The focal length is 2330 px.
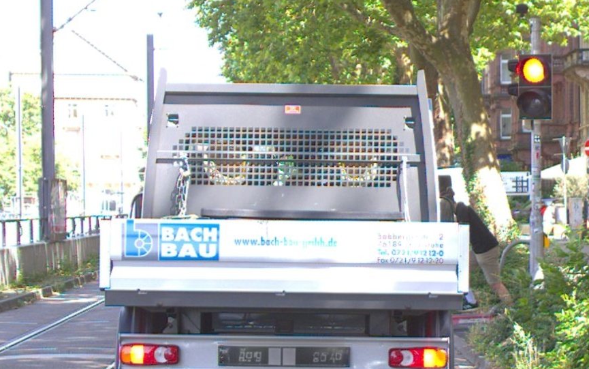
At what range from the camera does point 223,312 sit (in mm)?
13036

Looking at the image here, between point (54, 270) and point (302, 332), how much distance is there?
25749 mm

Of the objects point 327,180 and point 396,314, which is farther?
point 327,180

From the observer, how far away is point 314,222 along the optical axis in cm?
1490

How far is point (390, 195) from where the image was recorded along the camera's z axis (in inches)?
608

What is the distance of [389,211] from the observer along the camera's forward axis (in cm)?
1546

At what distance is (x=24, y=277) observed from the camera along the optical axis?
36685 millimetres

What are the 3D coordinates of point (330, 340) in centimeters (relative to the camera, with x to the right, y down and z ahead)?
(24, 102, 1544)

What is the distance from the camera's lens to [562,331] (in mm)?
20211

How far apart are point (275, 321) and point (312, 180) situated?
6.63 feet

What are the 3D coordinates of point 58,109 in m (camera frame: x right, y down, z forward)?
(-4.54, -1.42, 44.99)

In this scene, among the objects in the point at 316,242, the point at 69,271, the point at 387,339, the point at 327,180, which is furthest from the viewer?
the point at 69,271

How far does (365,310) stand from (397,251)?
373 mm

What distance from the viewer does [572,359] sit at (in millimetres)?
17063

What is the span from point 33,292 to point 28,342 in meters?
10.4

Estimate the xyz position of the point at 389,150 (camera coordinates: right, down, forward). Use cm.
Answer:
(63, -23, 1547)

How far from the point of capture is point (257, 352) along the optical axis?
13.3 m

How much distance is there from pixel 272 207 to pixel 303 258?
243cm

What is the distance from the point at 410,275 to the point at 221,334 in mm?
1599

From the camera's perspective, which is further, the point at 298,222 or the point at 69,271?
the point at 69,271

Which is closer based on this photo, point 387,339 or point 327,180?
point 387,339

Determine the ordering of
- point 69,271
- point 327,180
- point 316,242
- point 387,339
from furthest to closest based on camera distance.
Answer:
point 69,271 → point 327,180 → point 387,339 → point 316,242

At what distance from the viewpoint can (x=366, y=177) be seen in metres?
15.5
